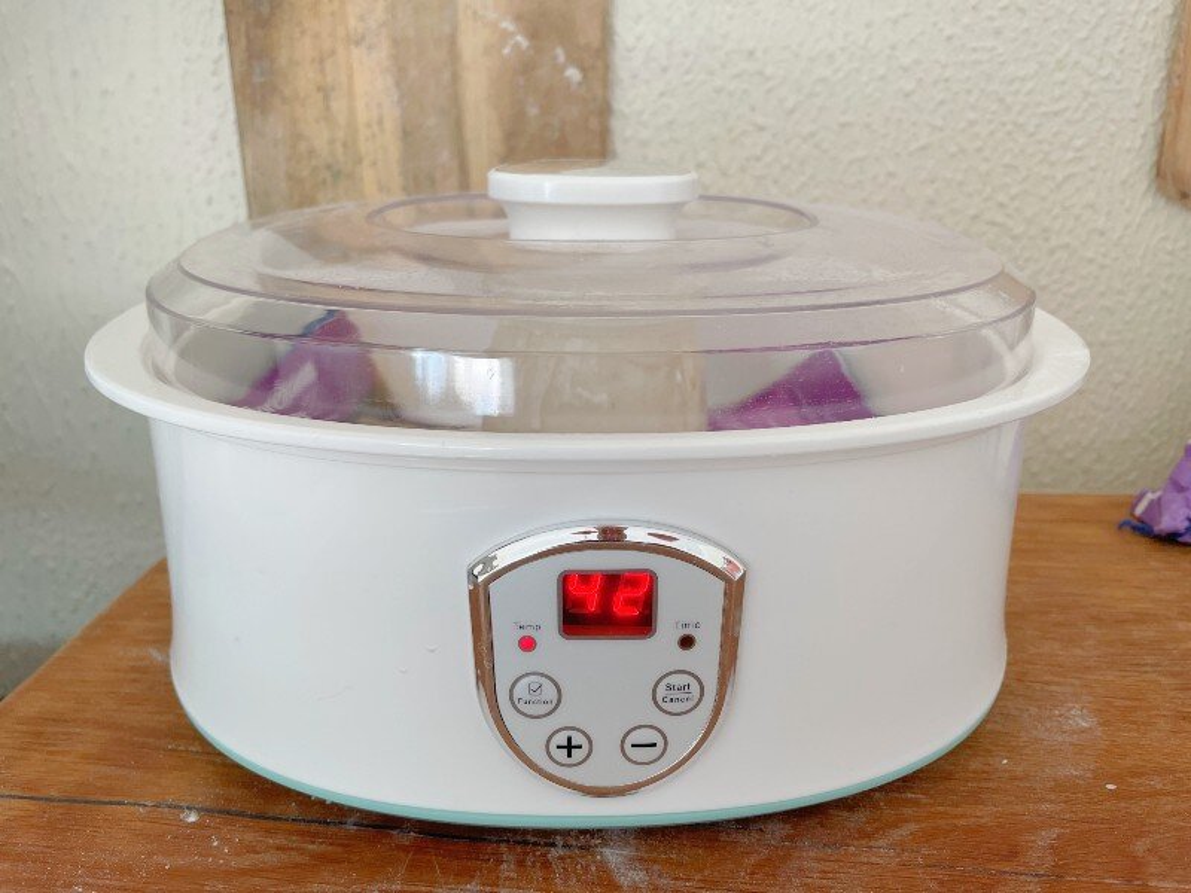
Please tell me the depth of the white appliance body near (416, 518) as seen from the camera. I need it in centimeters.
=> 41.8 cm
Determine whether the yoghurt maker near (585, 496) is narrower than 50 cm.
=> yep
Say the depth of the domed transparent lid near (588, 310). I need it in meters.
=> 0.427 m
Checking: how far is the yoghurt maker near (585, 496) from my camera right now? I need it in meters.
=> 0.412 m
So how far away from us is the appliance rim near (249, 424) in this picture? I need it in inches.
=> 16.5 in
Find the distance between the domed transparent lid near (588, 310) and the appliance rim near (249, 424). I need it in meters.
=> 0.089 m
